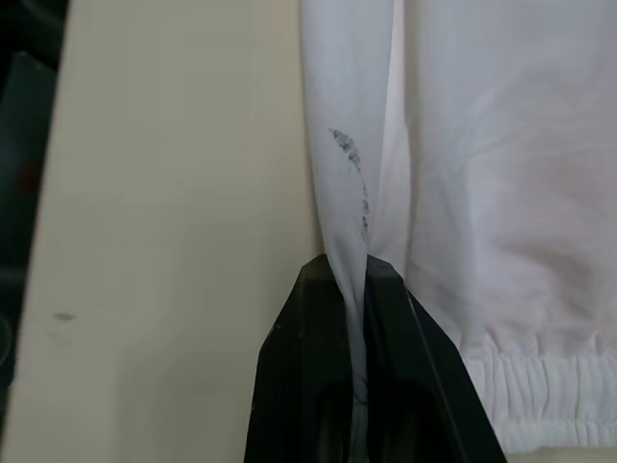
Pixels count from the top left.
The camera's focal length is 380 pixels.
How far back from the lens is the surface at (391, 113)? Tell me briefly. It's 99 millimeters away.
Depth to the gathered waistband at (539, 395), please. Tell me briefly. That's 87 millimeters.
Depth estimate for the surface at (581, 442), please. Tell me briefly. 86 millimeters or so.
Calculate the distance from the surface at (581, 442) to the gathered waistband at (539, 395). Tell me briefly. Looks like 14 millimeters.
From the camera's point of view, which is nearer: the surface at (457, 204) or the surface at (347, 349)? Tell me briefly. The surface at (347, 349), it seems.
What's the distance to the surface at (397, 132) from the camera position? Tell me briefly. 98 millimeters from the camera.
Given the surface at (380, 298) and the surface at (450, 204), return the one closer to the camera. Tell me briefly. That would be the surface at (380, 298).
